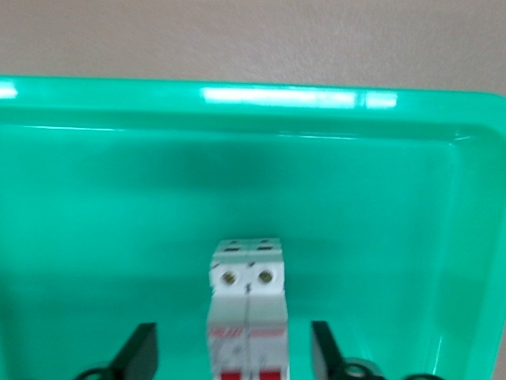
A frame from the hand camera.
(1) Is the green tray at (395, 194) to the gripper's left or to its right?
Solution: right
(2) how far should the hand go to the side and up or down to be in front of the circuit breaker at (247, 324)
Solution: Go 7 millimetres to the right and 11 millimetres up.
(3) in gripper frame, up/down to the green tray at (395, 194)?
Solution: Looks like 64 millimetres up.
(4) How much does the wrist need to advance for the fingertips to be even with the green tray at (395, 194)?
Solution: It's 40 millimetres.
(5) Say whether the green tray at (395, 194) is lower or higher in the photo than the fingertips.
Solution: The green tray at (395, 194) is higher in the photo.
